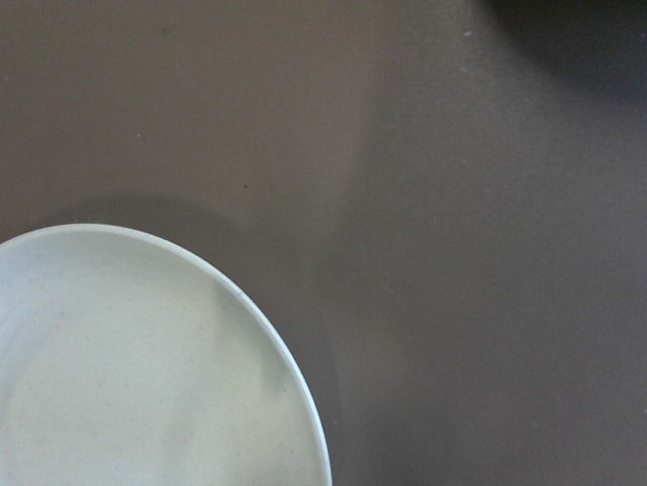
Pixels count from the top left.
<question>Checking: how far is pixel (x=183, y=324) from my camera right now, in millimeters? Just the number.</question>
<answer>207</answer>
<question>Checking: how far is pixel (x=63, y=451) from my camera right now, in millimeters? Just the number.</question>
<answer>219</answer>
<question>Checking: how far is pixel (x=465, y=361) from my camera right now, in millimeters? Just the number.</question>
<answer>187</answer>
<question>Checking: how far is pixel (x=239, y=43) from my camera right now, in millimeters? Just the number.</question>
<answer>206</answer>
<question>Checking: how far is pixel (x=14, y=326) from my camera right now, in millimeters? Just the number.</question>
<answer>220</answer>
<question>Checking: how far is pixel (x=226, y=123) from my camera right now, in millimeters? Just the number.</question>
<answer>207</answer>
